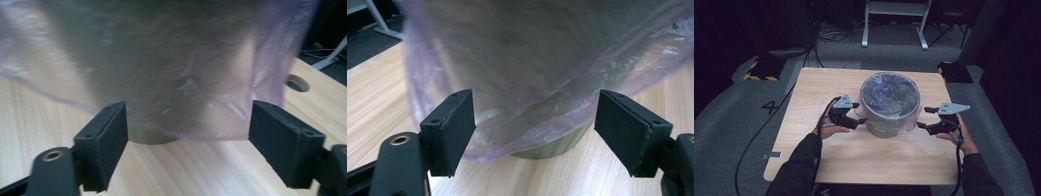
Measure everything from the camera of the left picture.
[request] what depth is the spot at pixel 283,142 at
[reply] About 7.5 centimetres
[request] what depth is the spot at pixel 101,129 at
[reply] About 7.2 centimetres
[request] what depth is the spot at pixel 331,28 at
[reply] About 141.8 centimetres
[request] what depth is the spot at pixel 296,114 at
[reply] About 28.4 centimetres
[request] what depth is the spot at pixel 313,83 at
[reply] About 34.1 centimetres
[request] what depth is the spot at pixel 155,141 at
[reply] About 22.7 centimetres
